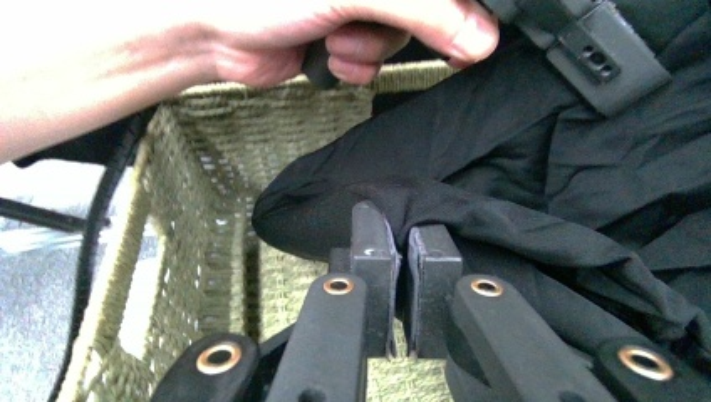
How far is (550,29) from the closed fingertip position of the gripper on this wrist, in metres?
0.08

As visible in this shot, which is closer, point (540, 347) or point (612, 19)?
point (540, 347)

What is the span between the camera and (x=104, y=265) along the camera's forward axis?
170mm

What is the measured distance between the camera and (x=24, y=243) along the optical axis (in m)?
1.11

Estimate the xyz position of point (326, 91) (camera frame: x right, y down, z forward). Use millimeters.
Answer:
(-21, -79, 264)

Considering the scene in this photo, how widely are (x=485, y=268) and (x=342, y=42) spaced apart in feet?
0.37

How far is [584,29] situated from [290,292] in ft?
0.79

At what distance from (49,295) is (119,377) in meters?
1.16

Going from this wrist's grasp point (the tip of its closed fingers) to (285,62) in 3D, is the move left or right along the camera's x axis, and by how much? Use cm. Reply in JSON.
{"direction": "left", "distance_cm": 4.2}

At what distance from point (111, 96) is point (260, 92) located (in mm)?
107

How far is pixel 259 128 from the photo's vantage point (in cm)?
28.0

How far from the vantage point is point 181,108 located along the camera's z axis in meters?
0.26

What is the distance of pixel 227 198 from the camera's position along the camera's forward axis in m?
0.33

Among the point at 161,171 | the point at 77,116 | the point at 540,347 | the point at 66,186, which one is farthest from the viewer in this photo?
the point at 66,186

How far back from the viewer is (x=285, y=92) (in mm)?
260

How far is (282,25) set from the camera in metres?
0.14

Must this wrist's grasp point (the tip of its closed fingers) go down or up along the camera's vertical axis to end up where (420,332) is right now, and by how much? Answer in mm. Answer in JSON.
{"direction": "down", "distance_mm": 22}

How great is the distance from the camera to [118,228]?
0.18m

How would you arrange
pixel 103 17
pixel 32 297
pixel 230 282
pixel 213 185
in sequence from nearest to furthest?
pixel 103 17
pixel 230 282
pixel 213 185
pixel 32 297

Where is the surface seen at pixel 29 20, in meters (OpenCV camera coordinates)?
(-0.126, -0.070, 0.140)

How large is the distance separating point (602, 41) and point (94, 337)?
0.21 meters

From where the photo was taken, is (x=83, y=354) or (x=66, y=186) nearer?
(x=83, y=354)

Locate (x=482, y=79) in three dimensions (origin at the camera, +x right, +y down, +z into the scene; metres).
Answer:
(0.048, -0.046, 0.138)

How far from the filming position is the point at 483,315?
0.195ft

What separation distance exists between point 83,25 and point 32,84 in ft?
0.11

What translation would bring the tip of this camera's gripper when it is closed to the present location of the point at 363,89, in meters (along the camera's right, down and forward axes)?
(-0.003, -0.088, 0.156)

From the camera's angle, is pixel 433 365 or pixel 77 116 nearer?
pixel 77 116
